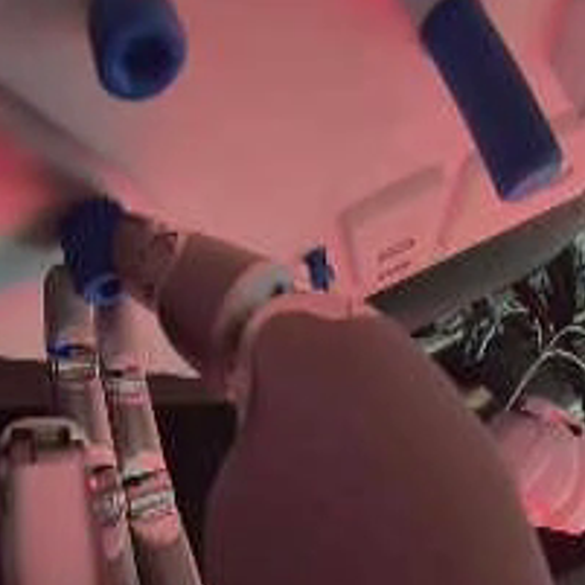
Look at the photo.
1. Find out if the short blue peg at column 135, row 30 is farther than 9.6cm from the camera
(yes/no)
No
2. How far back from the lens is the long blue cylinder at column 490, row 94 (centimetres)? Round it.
8
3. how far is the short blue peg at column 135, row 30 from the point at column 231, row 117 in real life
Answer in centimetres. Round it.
5
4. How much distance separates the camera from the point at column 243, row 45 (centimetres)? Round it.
8
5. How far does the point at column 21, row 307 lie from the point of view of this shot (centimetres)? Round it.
13
